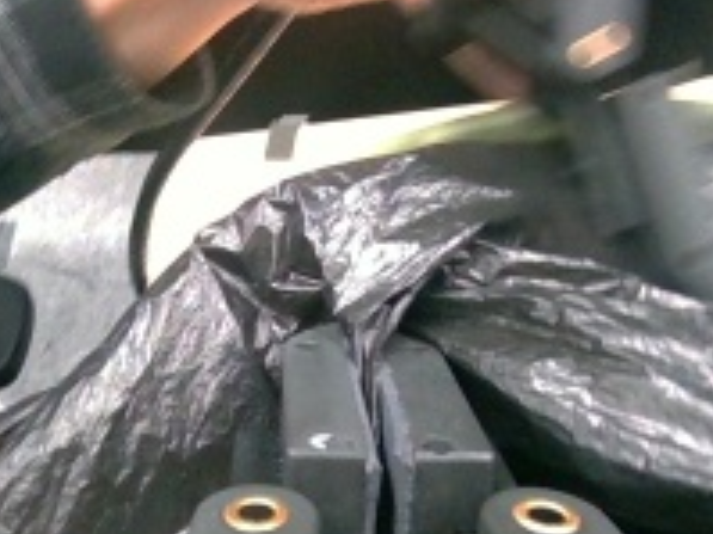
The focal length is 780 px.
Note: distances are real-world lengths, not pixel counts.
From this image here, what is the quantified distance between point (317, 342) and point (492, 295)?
27 mm

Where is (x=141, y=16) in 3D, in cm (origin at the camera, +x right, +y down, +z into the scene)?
(-7.3, -8.4, 26.3)

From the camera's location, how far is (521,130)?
0.476 feet

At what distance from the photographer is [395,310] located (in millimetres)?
106

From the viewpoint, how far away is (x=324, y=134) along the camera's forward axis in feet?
1.809

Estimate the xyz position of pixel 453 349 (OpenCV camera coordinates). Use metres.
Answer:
(0.012, 0.011, 0.104)

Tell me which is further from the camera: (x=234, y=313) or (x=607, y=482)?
(x=234, y=313)

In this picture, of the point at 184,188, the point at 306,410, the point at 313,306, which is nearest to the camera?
the point at 306,410

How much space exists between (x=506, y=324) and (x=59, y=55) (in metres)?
0.218

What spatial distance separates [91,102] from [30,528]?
8.31 inches

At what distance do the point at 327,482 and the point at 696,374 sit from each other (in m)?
0.047

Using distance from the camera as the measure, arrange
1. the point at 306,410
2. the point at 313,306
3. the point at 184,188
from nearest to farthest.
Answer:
1. the point at 306,410
2. the point at 313,306
3. the point at 184,188

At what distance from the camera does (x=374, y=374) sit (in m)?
0.096

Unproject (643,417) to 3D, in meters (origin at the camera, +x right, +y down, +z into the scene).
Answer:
(0.032, 0.017, 0.091)

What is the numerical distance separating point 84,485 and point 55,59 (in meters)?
0.207

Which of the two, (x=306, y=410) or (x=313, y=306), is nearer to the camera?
(x=306, y=410)

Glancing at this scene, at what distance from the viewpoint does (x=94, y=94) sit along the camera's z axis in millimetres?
278

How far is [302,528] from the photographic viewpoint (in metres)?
0.065

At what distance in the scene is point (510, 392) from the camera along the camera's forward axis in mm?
96

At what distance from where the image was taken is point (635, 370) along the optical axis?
0.097 meters

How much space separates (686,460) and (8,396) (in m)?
1.310

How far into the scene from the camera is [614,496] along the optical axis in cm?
8.9

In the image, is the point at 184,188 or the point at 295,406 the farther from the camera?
the point at 184,188
